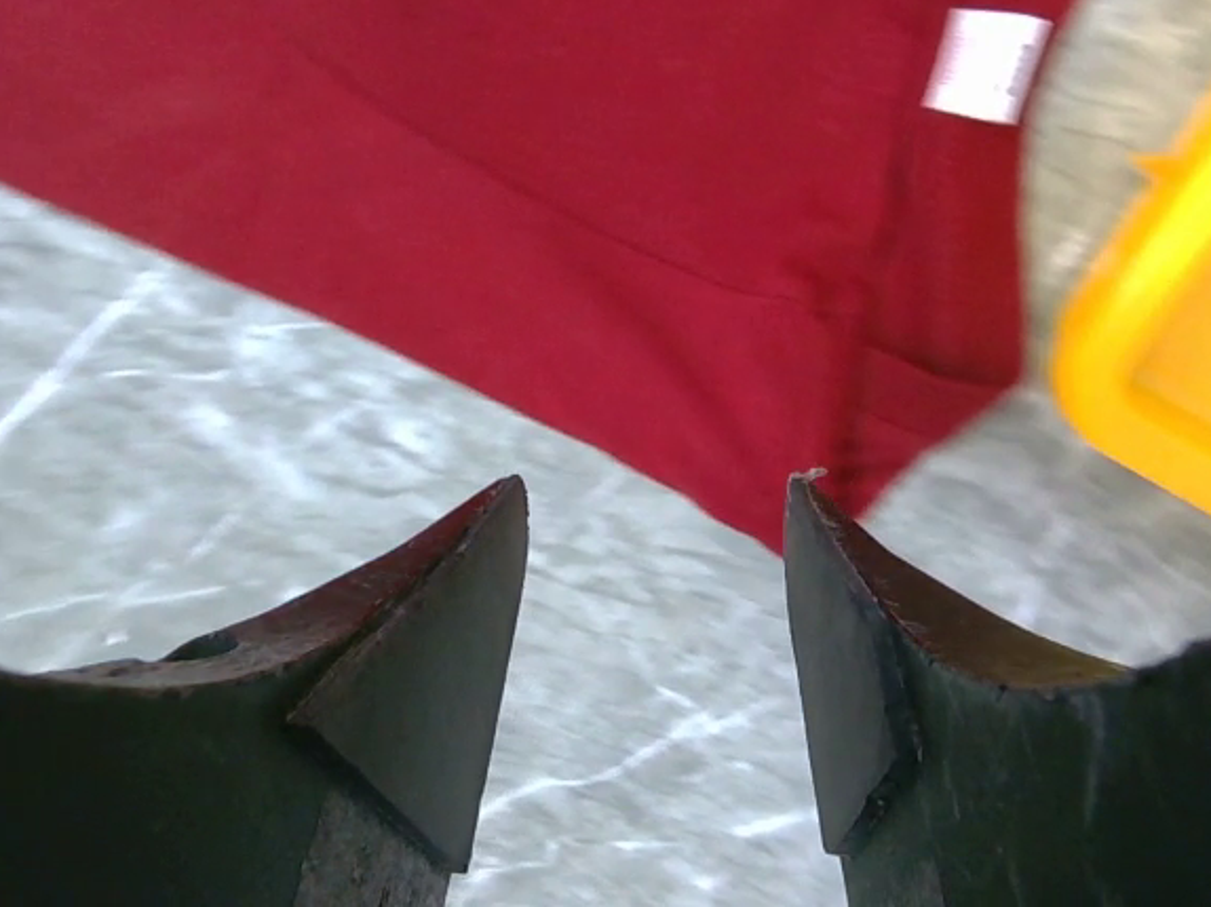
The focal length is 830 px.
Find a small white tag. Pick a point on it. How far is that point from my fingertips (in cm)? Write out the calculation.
Where the fingertips would meet: at (651, 499), depth ≈ 14.9 cm
Small white tag: at (990, 47), depth ≈ 21.7 cm
Forward = object depth − fingertip depth = 21.7 − 14.9 = 6.8 cm
Right of the fingertips ≈ 8.7 cm
Down from the fingertips ≈ -11.0 cm
Straight-line distance = √(forward² + right² + down²) = √(6.8² + 8.7² + (-11.0)²) = 15.6 cm
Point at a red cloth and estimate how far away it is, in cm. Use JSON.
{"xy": [602, 152], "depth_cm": 23.7}
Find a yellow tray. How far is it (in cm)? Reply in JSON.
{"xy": [1197, 363], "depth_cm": 23.3}
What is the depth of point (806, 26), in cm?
22.2
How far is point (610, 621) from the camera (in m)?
0.278
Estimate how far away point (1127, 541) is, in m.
0.250
